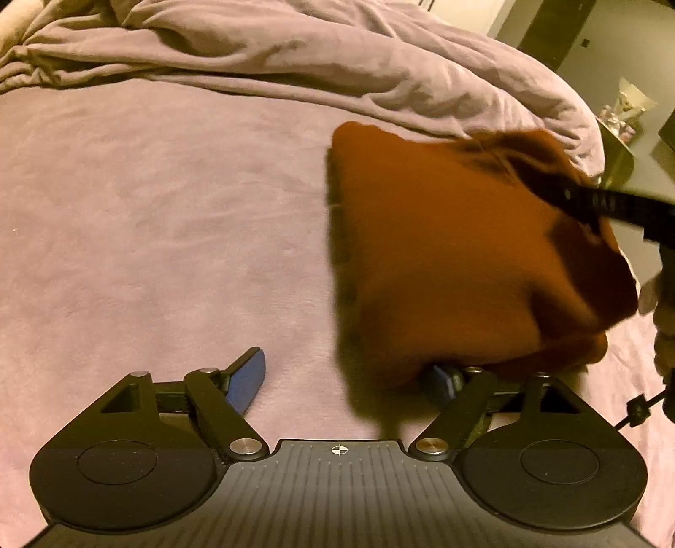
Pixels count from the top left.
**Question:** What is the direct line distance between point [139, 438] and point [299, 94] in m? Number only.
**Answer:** 0.426

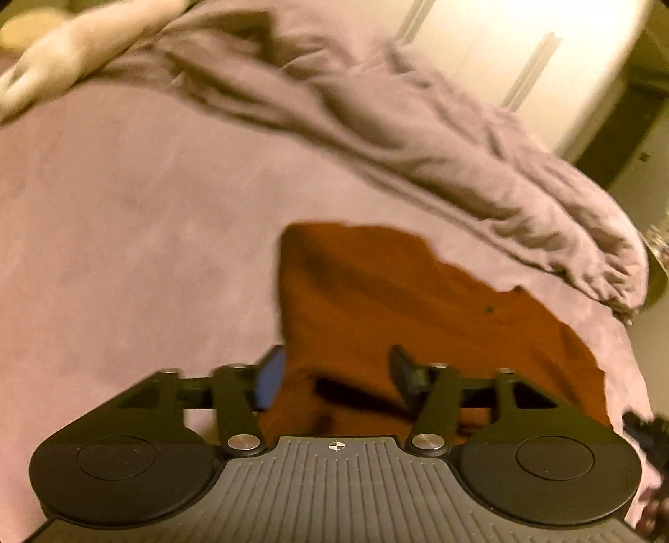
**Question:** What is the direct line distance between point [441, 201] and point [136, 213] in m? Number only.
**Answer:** 0.438

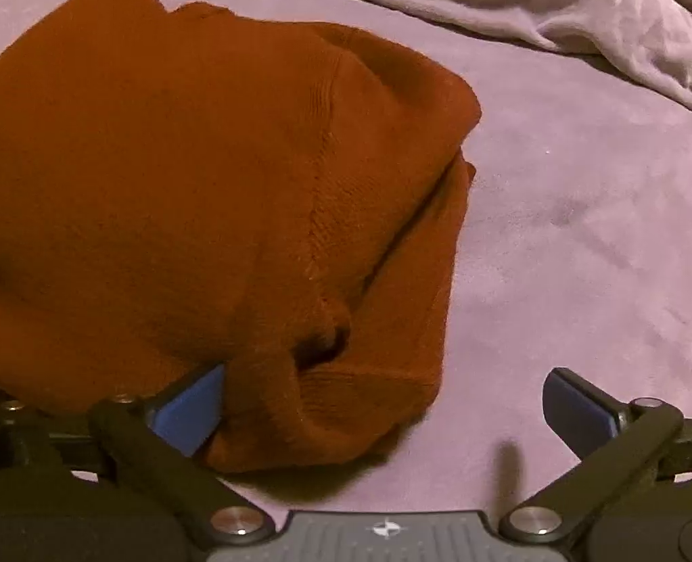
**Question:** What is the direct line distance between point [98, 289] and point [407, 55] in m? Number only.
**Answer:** 0.201

